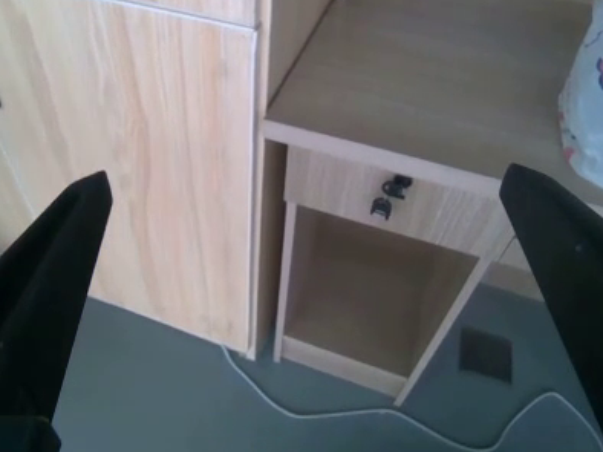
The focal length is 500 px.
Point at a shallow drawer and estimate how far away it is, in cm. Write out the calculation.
Pixel: (443, 215)
Edges: (289, 175), (496, 230)
Span in the image = √((496 - 289)² + (230 - 175)²) = 214 px
True span ≈ 26.3 cm
Depth = focal length × true span / span in the image = 500 × 26.3 / 214 = 61.4 cm
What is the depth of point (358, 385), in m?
1.07
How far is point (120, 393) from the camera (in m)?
1.04
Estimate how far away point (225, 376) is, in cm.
107.3
